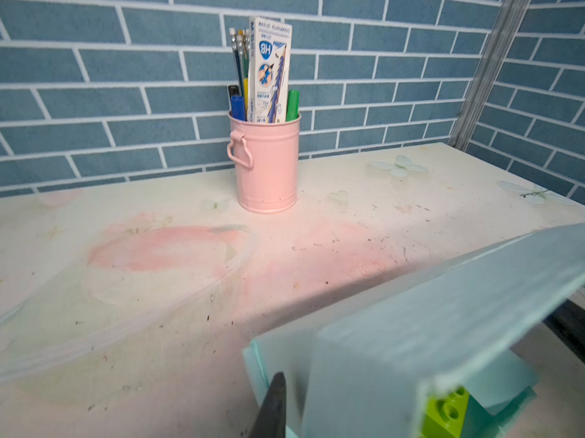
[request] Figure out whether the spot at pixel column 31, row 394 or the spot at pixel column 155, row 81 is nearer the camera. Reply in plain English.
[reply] Checking the spot at pixel column 155, row 81 against the spot at pixel column 31, row 394, the one with less depth is the spot at pixel column 31, row 394.
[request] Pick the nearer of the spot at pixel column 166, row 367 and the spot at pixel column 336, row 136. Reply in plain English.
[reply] Of the spot at pixel column 166, row 367 and the spot at pixel column 336, row 136, the shallower in depth is the spot at pixel column 166, row 367.
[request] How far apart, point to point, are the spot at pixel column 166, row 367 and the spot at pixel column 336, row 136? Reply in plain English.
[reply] The segment joining the spot at pixel column 166, row 367 and the spot at pixel column 336, row 136 has a length of 49.9 centimetres.
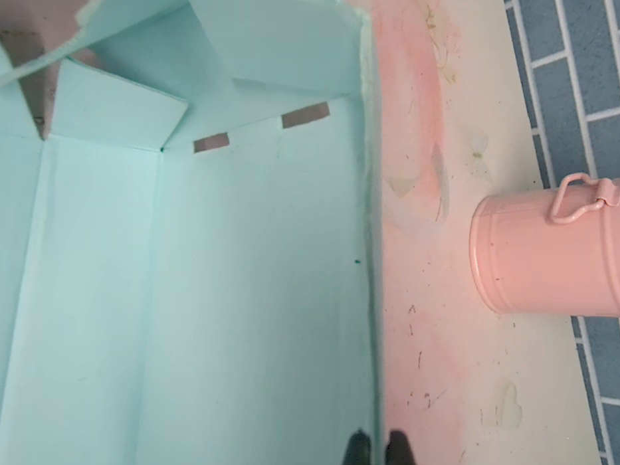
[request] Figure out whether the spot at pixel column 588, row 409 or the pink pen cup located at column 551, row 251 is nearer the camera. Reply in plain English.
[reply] Checking the pink pen cup located at column 551, row 251 against the spot at pixel column 588, row 409, the one with less depth is the pink pen cup located at column 551, row 251.
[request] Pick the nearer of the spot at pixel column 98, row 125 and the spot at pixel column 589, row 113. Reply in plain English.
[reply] Of the spot at pixel column 98, row 125 and the spot at pixel column 589, row 113, the shallower in depth is the spot at pixel column 98, row 125.
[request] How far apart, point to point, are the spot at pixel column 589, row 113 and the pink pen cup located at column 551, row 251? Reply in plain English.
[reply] The segment joining the spot at pixel column 589, row 113 and the pink pen cup located at column 551, row 251 has a length of 19.6 centimetres.
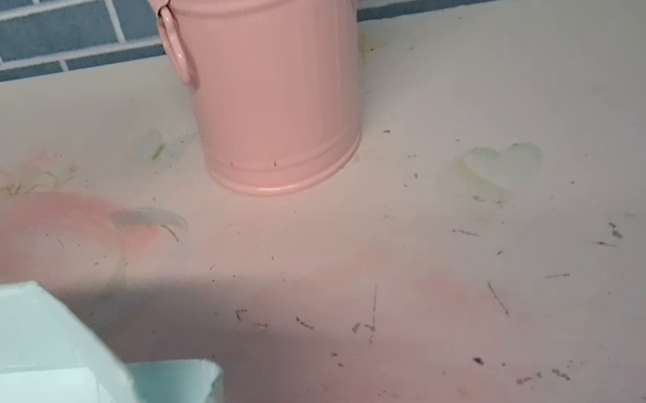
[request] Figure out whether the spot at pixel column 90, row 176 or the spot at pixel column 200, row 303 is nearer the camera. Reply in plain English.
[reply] Checking the spot at pixel column 200, row 303 against the spot at pixel column 90, row 176, the one with less depth is the spot at pixel column 200, row 303.
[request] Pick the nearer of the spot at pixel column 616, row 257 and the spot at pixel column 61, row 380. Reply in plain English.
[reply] Of the spot at pixel column 616, row 257 and the spot at pixel column 61, row 380, the shallower in depth is the spot at pixel column 61, row 380.
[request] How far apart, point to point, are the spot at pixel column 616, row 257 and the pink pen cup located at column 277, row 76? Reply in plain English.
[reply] The segment joining the spot at pixel column 616, row 257 and the pink pen cup located at column 277, row 76 has a length of 16.2 centimetres.
